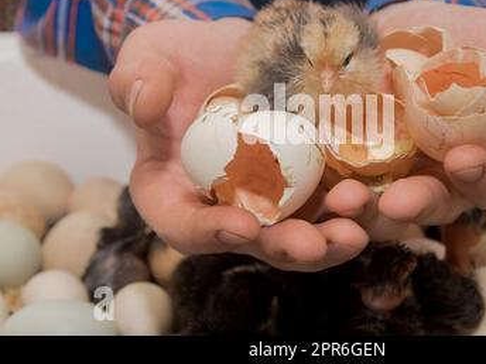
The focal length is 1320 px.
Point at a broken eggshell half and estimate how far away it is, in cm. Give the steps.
Position in the image: (252, 157)
Edge pixels: (190, 126), (315, 188)
Span in the image = sqrt((315 - 190)^2 + (188 - 126)^2) = 140 px
True span ≈ 4.7 cm
Depth = focal length * true span / span in the image = 1320 * 4.7 / 140 = 44.3 cm
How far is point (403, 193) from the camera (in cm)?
42.7
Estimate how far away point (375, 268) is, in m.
0.493
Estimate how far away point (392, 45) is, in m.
0.496
